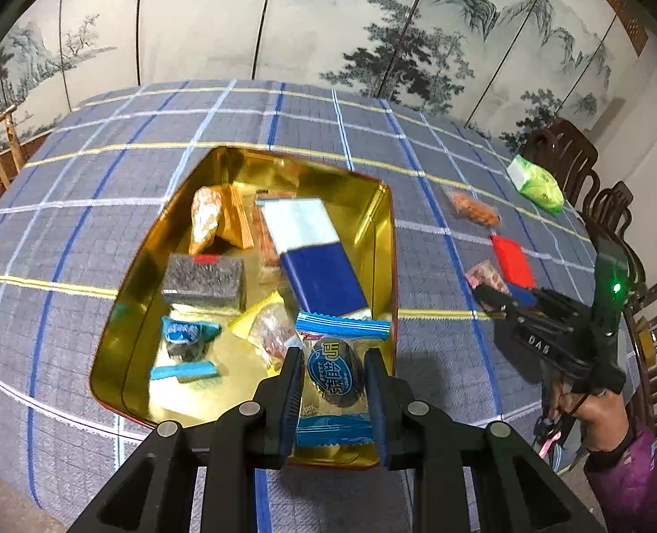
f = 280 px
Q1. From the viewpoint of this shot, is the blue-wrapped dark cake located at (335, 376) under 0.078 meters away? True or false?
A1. False.

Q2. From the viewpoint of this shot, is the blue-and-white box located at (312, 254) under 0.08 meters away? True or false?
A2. False.

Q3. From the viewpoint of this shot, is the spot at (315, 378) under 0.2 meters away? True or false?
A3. True.

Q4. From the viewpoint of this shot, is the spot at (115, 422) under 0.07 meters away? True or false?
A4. False.

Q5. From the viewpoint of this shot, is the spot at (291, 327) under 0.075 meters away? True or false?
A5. False.

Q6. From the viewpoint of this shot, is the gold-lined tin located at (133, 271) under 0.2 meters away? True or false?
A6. True.

